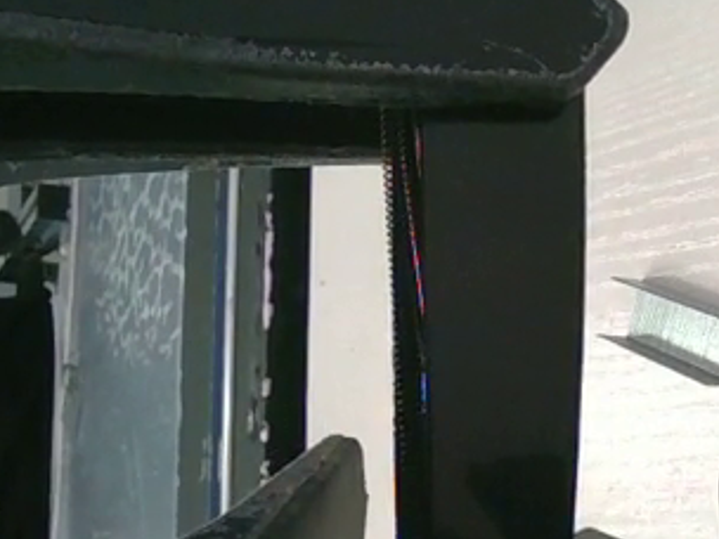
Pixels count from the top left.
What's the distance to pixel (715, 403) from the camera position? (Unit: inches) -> Roughly 7.0 in
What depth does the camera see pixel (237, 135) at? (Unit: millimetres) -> Roughly 132 mm
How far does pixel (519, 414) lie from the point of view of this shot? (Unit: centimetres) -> Roughly 10.8 cm
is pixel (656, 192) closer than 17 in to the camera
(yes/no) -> Yes
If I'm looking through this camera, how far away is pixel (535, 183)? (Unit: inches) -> Roughly 4.3 in
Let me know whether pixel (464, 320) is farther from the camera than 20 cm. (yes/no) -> No
